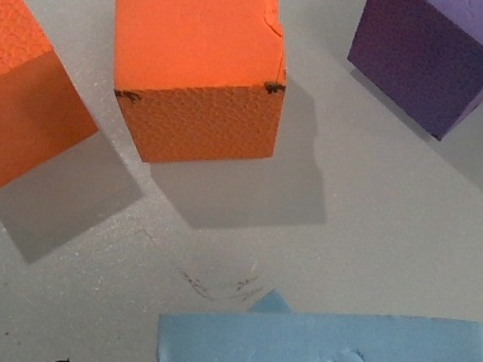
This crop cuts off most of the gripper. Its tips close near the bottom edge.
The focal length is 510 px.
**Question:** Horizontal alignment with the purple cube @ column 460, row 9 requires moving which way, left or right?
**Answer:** right

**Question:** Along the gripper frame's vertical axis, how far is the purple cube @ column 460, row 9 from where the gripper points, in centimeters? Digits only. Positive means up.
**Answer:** 5.4

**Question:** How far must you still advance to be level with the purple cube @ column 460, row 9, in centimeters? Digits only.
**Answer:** 12.2

